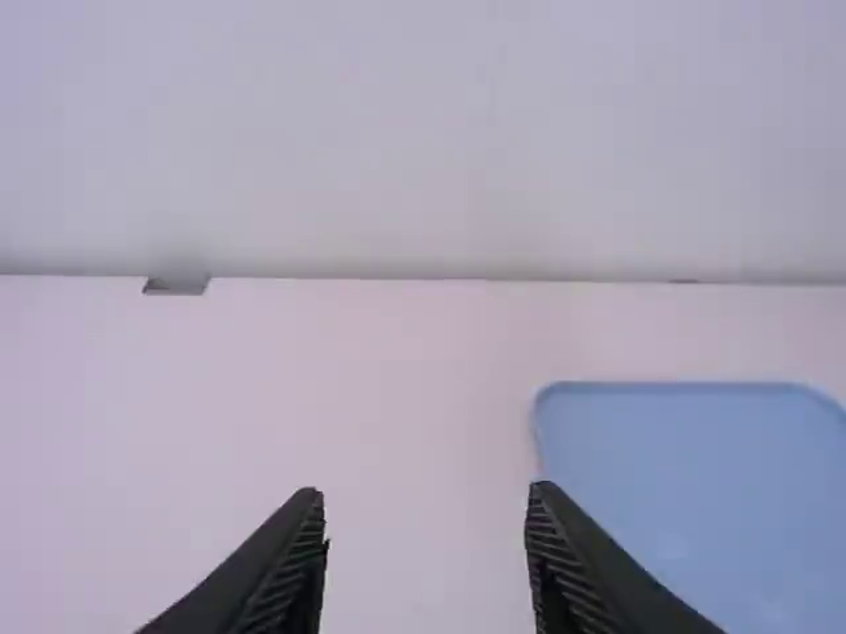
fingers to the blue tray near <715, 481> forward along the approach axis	23.1 cm.
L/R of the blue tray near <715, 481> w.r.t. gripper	Right.
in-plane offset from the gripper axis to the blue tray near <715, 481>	22.0 cm right; 20.7 cm down.
